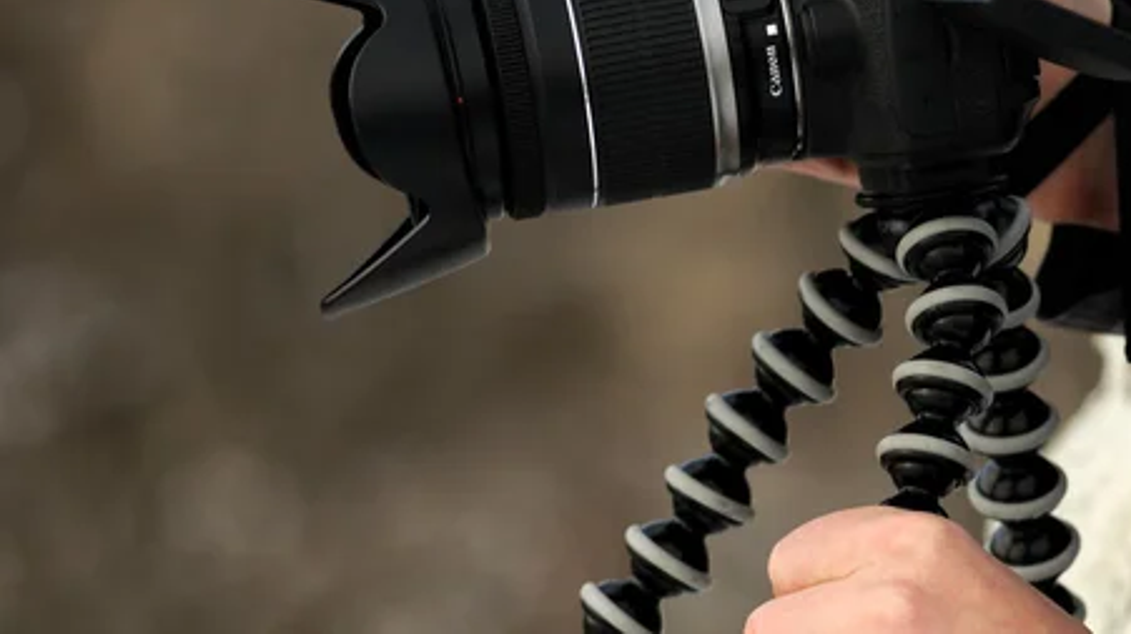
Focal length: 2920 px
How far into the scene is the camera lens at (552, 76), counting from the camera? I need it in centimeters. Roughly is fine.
79 centimeters

